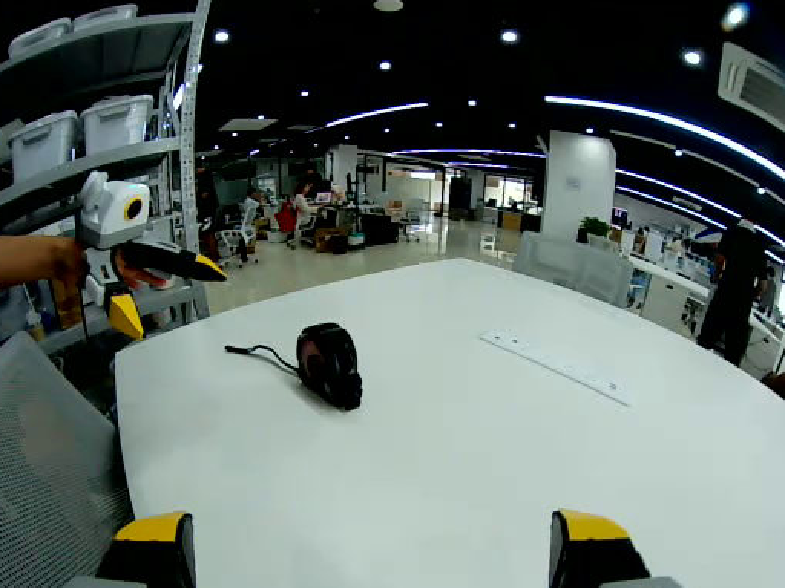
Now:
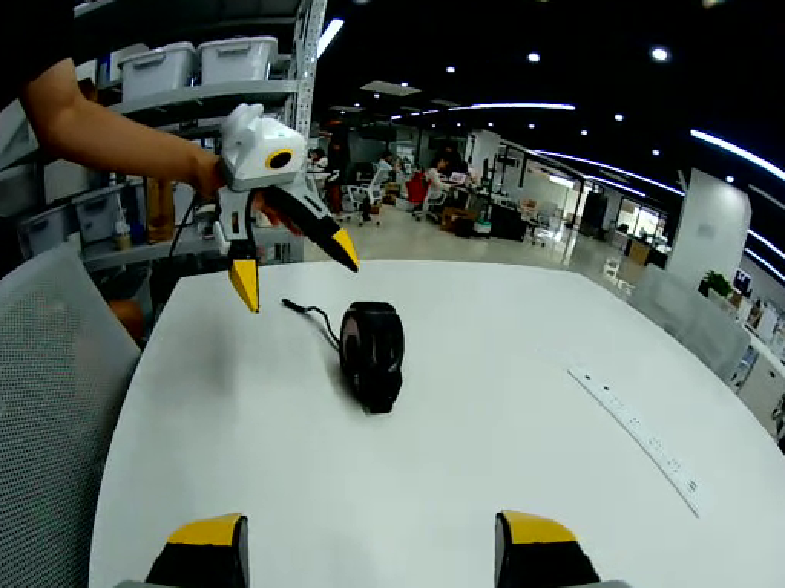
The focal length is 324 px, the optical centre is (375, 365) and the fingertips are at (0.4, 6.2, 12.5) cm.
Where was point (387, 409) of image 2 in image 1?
[357, 404]
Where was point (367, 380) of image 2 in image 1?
[334, 387]
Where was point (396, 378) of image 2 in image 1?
[357, 378]
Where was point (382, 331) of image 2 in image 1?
[339, 343]
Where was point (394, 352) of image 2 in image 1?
[352, 357]
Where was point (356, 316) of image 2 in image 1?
[311, 338]
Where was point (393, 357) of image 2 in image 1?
[351, 361]
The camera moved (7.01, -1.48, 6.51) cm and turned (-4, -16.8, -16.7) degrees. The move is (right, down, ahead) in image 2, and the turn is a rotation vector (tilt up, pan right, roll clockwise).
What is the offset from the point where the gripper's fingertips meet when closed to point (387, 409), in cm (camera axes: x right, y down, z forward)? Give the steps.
In image 1: (357, 404)
Lens distortion: small
Without the rotation = (357, 404) rotated by (4, 16.8, 16.7) degrees = (444, 389)
Disparity in x = 444 - 387 = 57 px
Pixels from centre = 444 - 375 = 69 px
Depth = (focal length · move right - pixels from centre · move ahead) / disparity = (324 · 7.01 - 69 · 6.51) / 57 = (2271.24 - 449.19) / 57 = 1822.05 / 57 = 32.0 cm
Right of the camera = (x - centre x) · depth / focal length = (387 - 375) · 32.0 / 324 = 1.2 cm
Down from the camera = (y - centre y) · depth / focal length = (409 - 365) · 32.0 / 324 = 4.3 cm
From the fingertips = (right, down, depth) - fingertips = (1.2, 4.3, 32.0) - (0.4, 6.2, 12.5) = (0.8, -1.9, 19.5) cm
Between the fingers? no
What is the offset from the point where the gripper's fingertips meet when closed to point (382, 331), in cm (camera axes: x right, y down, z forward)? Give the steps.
In image 1: (339, 343)
Lens distortion: small
Without the rotation = (339, 343) rotated by (4, 16.8, 16.7) degrees = (445, 324)
Disparity in x = 445 - 382 = 63 px
Pixels from centre = 445 - 375 = 70 px
Depth = (focal length · move right - pixels from centre · move ahead) / disparity = (324 · 7.01 - 70 · 6.51) / 63 = (2271.24 - 455.7) / 63 = 1815.54 / 63 = 28.8 cm
Right of the camera = (x - centre x) · depth / focal length = (382 - 375) · 28.8 / 324 = 0.6 cm
Down from the camera = (y - centre y) · depth / focal length = (331 - 365) · 28.8 / 324 = -3.0 cm
From the fingertips = (right, down, depth) - fingertips = (0.6, -3.0, 28.8) - (0.4, 6.2, 12.5) = (0.2, -9.2, 16.3) cm
Between the fingers? no
